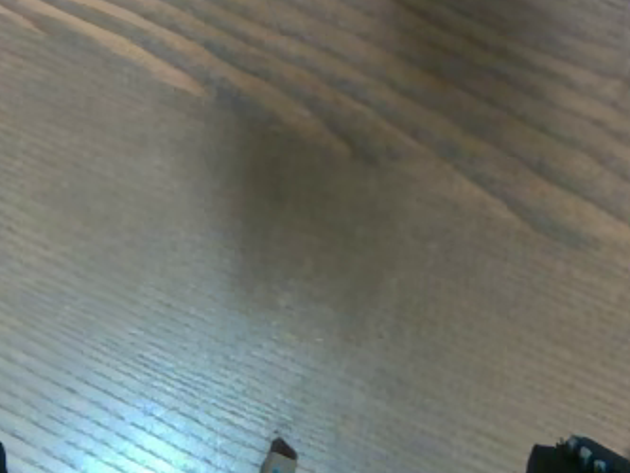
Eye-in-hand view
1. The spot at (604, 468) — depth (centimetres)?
The spot at (604, 468) appears at a camera distance of 8.3 centimetres.
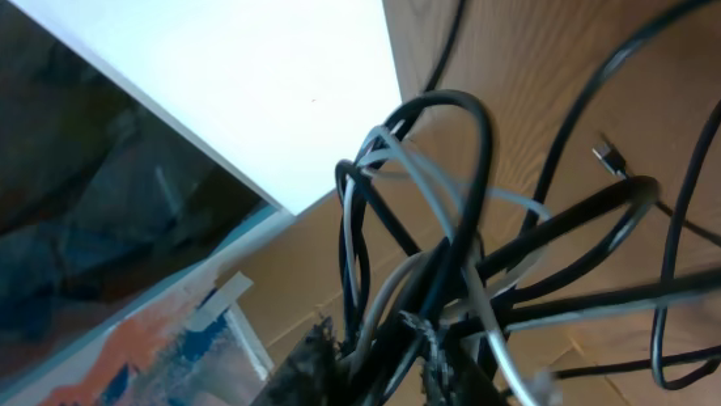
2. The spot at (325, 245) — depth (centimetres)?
The spot at (325, 245) appears at a camera distance of 104.0 centimetres.
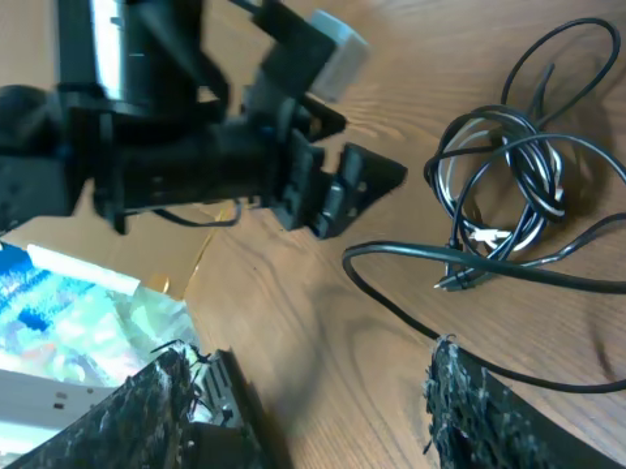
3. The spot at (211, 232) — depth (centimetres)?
The spot at (211, 232) appears at a camera distance of 99.2 centimetres.
